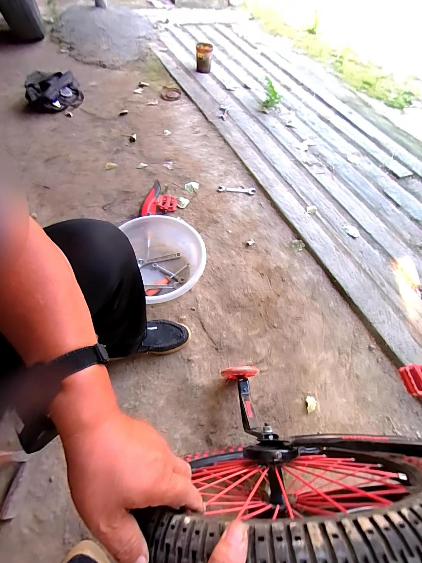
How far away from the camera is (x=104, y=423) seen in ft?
0.716

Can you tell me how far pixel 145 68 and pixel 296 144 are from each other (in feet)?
4.804

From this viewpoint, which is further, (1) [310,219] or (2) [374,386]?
(1) [310,219]

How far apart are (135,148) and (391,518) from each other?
1.502 meters

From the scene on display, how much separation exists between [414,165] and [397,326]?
930 mm

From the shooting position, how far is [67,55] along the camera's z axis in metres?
1.827

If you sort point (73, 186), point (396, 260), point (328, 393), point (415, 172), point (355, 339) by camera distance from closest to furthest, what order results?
point (328, 393) → point (355, 339) → point (396, 260) → point (73, 186) → point (415, 172)

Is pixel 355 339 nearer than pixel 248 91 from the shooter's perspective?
Yes

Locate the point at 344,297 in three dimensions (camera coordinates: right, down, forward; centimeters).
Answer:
(49.1, 5.7, 82.4)

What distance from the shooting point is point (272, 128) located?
49.85 inches

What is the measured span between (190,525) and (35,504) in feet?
1.834

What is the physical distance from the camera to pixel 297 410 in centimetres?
66.9

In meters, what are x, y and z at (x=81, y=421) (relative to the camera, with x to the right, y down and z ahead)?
(-0.118, 0.128, 0.205)

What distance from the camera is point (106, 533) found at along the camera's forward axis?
0.186 m

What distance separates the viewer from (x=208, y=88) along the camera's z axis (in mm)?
1459

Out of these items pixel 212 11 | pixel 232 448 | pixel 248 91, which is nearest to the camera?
pixel 232 448

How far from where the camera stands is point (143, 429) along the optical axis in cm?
25.0

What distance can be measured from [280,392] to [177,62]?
94.12 inches

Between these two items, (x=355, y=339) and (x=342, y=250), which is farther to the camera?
(x=342, y=250)

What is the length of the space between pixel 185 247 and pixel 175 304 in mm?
233

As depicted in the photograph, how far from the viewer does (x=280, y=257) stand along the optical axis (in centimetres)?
92.5

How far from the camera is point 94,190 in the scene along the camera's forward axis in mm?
1032

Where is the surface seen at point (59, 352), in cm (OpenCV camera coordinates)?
(-14.8, 6.9, 21.9)
